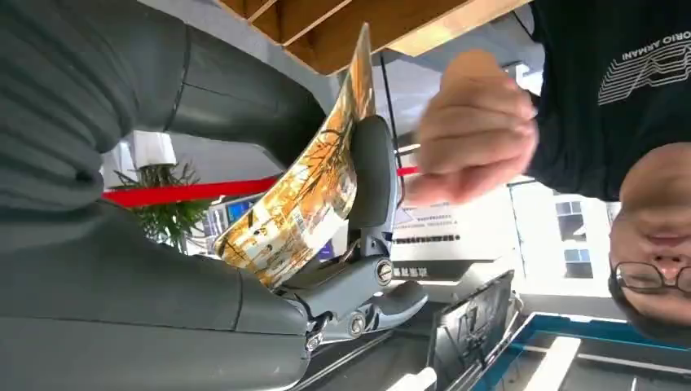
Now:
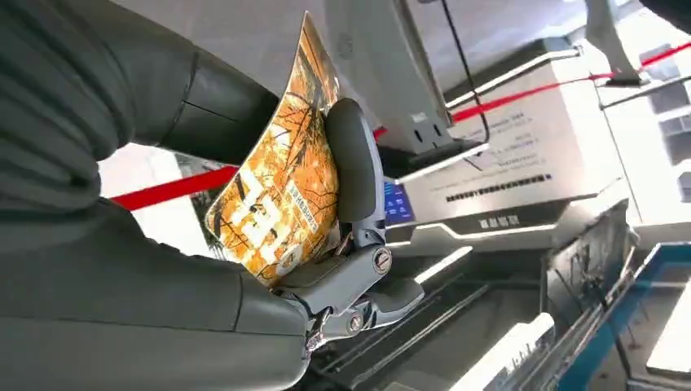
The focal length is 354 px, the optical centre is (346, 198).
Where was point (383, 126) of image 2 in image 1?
hidden
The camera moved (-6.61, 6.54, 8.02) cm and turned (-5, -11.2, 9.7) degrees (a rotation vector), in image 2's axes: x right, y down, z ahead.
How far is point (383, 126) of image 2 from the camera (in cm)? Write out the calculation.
Match in image 1: hidden, so can't triangulate
Depth by eye ~ 130.6 cm
